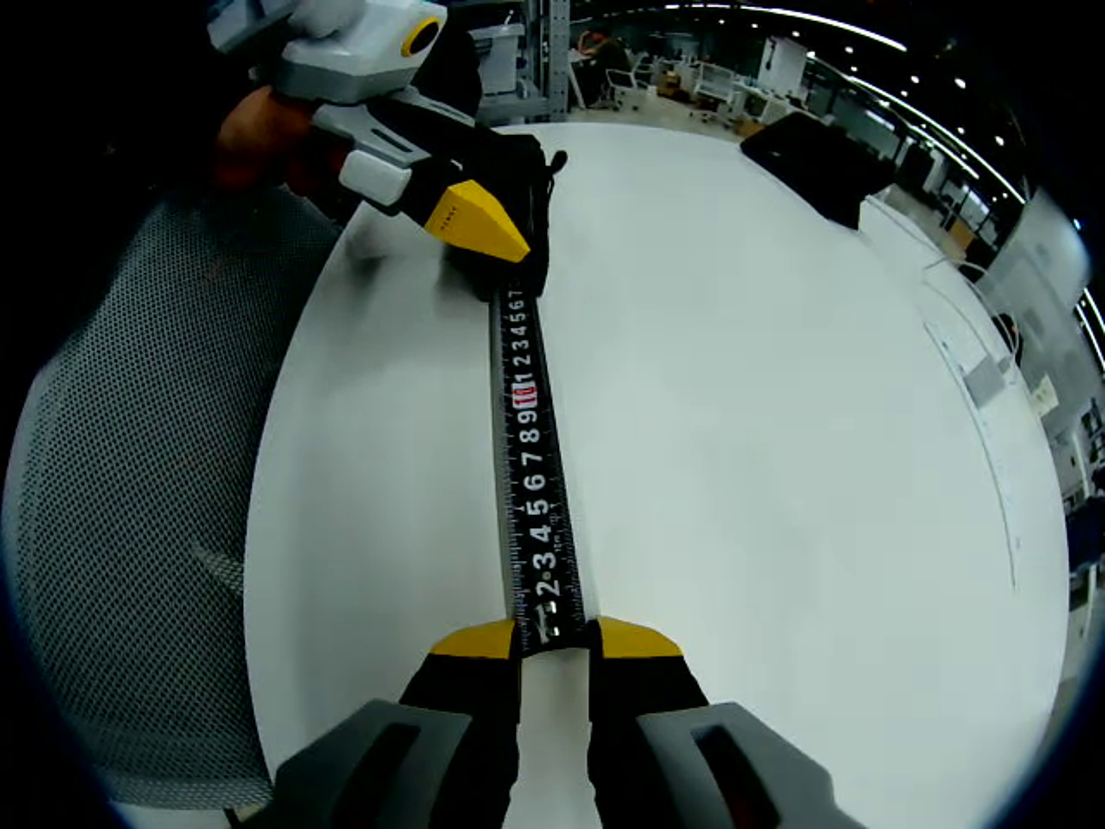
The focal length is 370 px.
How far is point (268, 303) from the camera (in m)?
0.197
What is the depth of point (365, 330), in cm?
19.4
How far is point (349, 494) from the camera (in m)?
0.148
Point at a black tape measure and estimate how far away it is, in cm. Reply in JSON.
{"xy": [536, 517], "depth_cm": 12.1}
